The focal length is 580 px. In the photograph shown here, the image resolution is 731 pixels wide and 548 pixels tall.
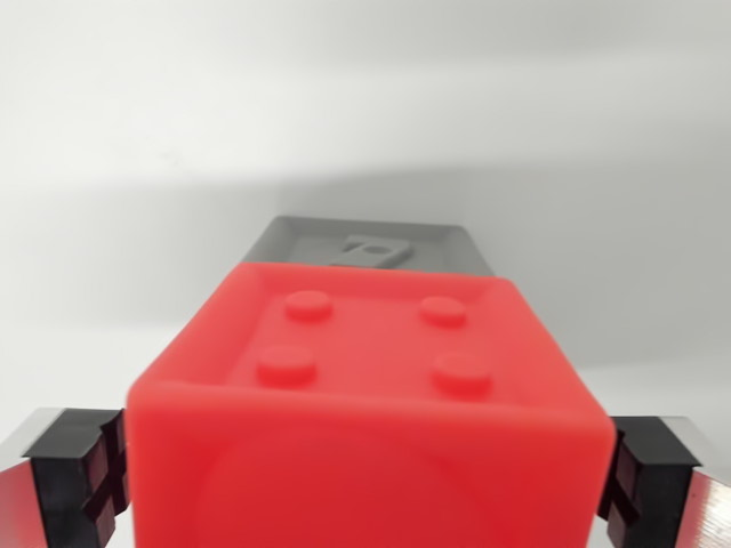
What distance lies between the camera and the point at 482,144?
16.1cm

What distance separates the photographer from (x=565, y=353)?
17.9cm

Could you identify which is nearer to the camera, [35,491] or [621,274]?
[35,491]

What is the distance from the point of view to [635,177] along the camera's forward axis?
16.2 centimetres

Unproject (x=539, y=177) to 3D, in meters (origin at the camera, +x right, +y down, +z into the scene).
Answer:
(0.046, -0.028, 0.163)

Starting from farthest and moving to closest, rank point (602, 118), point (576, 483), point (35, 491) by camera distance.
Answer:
point (602, 118) > point (35, 491) > point (576, 483)

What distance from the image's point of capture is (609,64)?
0.506ft

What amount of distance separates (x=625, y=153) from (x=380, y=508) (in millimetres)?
129

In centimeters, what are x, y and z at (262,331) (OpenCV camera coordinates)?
(-1.6, 0.8, 8.3)

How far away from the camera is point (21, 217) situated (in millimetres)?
172

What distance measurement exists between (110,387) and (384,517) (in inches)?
5.71

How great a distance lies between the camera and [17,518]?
85 millimetres

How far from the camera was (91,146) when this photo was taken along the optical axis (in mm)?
165

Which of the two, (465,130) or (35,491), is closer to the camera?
(35,491)

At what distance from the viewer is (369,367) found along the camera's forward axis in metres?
0.076

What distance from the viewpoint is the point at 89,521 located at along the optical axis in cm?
9.1

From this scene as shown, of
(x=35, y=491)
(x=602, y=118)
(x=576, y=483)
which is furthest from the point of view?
(x=602, y=118)

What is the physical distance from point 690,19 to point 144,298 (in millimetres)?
171

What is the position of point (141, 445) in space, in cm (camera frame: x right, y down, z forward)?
(-2.6, 1.9, 6.4)

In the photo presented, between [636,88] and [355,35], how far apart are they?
7.6 centimetres

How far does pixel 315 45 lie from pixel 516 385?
11.6 cm

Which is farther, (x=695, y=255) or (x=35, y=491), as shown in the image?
(x=695, y=255)

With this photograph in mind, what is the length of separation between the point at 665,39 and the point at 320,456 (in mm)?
144
